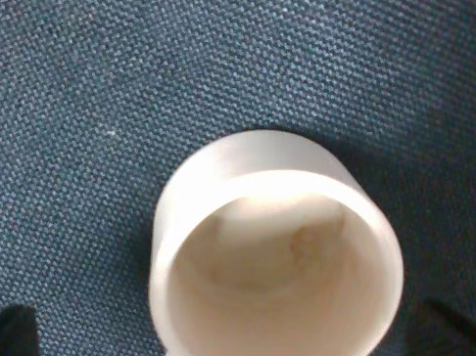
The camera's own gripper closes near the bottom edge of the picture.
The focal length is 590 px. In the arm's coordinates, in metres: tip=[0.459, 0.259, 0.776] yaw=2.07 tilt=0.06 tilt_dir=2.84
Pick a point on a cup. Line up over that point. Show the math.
Cup: at (276, 279)
Spot straight below the gripper: (206, 270)
Error right in the picture: about 0.020 m
Error up in the picture: about -0.005 m
Picture right, in the arm's axes = (cos(yaw), sin(yaw)) = (cos(2.07), sin(2.07)) = (-0.479, 0.878)
Picture up, in the arm's axes = (-sin(yaw), cos(yaw)) = (-0.878, -0.479)
Move = error right * picture right + error up * picture up = 0.020 * (-0.479, 0.878) + (-0.005) * (-0.878, -0.479) = (-0.005, 0.020) m
New position = tip + move = (0.459, 0.259) + (-0.005, 0.020) = (0.454, 0.279) m
Distance to move = sqrt((-0.005)^2 + 0.020^2) = 0.021 m
Lined up before moving (within 0.02 m)? 0.021 >= 0.02, so no
